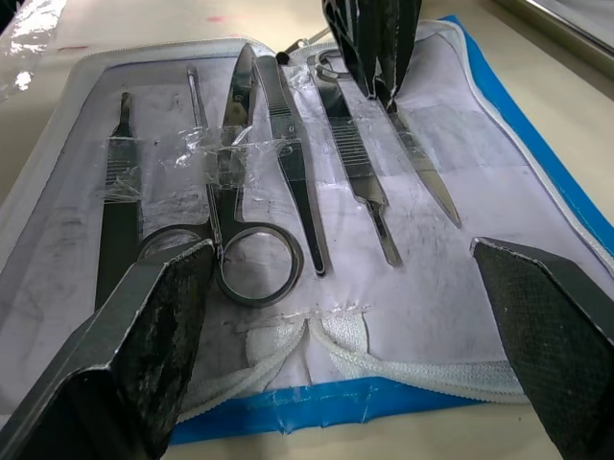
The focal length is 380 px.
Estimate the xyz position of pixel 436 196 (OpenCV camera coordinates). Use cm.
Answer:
(3.9, -0.9, 11.3)

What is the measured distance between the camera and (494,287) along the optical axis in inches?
3.48

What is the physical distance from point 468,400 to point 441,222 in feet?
0.155

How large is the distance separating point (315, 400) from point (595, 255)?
82 mm

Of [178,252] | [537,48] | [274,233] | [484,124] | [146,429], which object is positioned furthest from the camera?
[537,48]

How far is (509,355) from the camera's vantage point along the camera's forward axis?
82mm

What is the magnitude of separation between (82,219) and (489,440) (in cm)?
12.0

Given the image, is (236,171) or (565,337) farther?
(236,171)

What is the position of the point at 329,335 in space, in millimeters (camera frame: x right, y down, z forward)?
(5, 25, 89)

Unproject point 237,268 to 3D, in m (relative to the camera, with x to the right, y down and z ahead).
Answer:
(-0.019, 0.011, 0.101)

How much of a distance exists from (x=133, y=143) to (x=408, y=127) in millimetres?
98

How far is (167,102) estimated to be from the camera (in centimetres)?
15.0

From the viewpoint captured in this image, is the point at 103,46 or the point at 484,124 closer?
the point at 484,124

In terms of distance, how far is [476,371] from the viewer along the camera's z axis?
0.272ft

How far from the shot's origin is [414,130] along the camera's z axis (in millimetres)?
133

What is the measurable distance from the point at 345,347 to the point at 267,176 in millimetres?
59

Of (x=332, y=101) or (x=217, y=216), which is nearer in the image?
(x=217, y=216)

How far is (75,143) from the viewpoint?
5.33 inches

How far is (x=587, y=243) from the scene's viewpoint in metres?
0.100

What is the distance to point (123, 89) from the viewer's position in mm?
156

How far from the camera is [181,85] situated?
0.156 metres

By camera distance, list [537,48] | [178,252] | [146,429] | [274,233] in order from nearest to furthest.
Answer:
[146,429], [178,252], [274,233], [537,48]

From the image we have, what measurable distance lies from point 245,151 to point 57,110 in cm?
8.3
